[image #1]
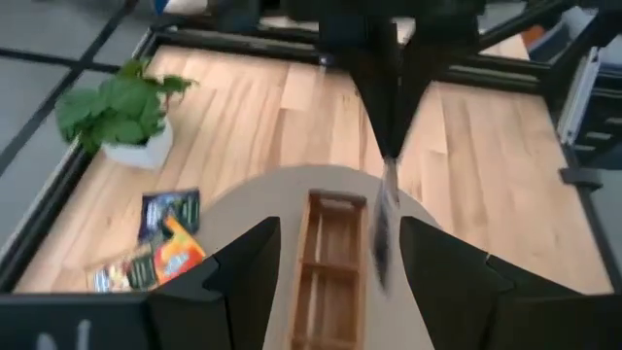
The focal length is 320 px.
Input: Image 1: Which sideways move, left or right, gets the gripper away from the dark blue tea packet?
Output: right
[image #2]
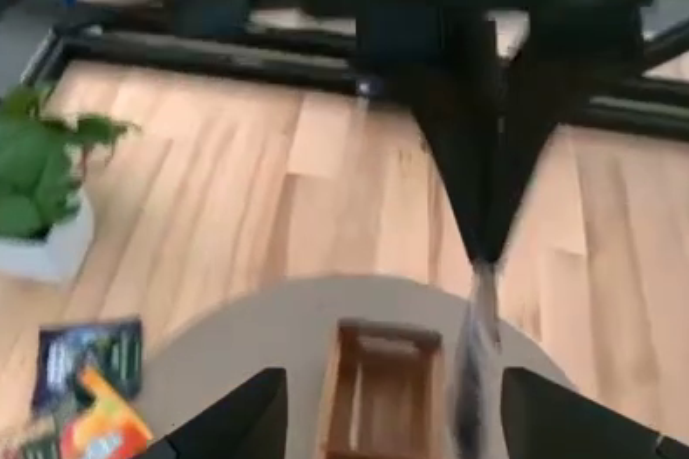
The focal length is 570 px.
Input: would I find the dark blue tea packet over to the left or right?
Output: left
